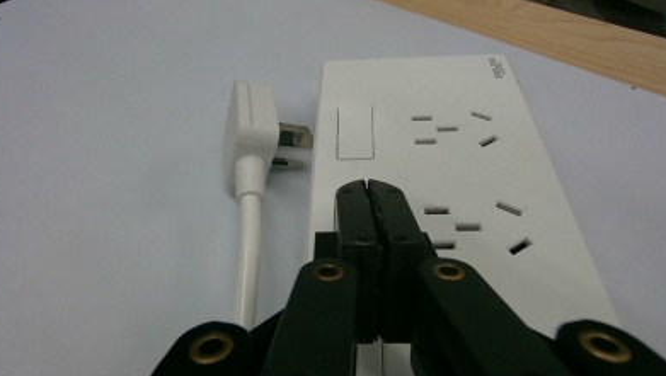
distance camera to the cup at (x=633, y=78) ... not visible
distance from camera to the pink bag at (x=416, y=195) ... not in view
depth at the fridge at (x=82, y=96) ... no fridge in this image
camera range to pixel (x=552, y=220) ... 11.6 cm
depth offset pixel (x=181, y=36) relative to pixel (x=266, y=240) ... 9.9 cm
